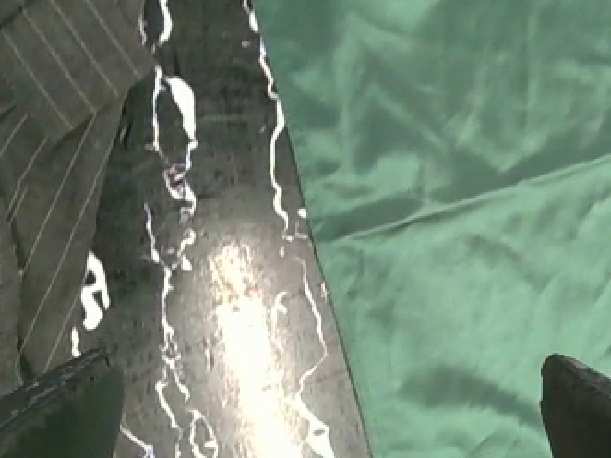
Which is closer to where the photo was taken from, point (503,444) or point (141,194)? Point (141,194)
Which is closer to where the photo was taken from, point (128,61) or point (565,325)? Point (128,61)
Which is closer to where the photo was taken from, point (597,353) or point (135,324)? Point (135,324)
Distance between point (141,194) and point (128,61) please 2 inches
